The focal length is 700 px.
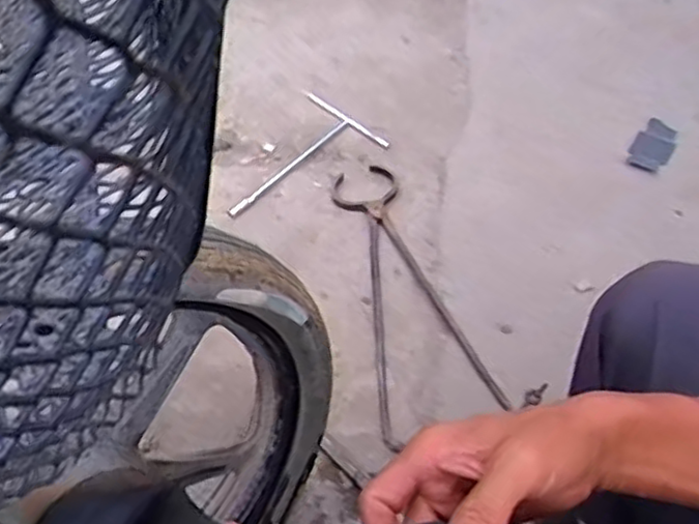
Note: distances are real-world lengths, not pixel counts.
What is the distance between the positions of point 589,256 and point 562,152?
0.622 feet

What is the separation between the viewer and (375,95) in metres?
1.284

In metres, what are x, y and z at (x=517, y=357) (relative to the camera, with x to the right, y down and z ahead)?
(0.225, 0.129, 0.957)

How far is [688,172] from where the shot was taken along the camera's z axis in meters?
1.091

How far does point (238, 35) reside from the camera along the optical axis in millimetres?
1330

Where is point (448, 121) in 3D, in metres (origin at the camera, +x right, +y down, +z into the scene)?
(0.171, -0.242, 1.220)

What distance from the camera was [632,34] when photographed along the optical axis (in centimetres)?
127.1

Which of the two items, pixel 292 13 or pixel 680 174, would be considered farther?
pixel 292 13

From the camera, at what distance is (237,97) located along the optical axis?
126.4 cm

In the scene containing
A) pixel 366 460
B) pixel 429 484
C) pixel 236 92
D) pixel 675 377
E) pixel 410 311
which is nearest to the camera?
pixel 429 484

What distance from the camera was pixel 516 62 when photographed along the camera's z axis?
1.283m

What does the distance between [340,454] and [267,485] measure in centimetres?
14.7

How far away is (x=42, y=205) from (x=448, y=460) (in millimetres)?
259

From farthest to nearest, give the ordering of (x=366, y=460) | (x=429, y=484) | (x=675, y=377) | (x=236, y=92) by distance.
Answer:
(x=236, y=92), (x=366, y=460), (x=675, y=377), (x=429, y=484)

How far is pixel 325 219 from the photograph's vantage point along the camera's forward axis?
1.115m

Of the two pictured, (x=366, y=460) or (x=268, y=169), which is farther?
(x=268, y=169)

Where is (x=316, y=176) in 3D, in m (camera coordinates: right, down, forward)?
(-0.056, -0.143, 1.176)

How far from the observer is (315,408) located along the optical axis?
2.429ft

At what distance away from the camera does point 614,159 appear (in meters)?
1.143

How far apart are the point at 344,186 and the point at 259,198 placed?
140 millimetres

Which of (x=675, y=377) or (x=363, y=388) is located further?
(x=363, y=388)

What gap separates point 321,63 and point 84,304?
47.80 inches

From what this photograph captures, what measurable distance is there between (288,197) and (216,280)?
61.9 centimetres
